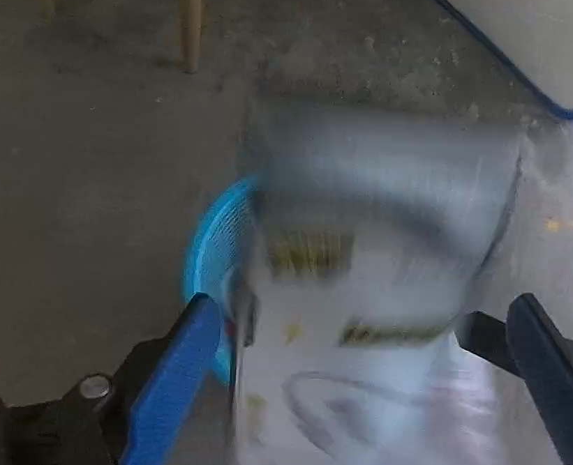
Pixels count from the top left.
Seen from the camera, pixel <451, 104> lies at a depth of seven hundred thirty-nine millimetres.
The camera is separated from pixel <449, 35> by eight hundred two millimetres.
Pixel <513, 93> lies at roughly seven hundred eighty millimetres from the camera.
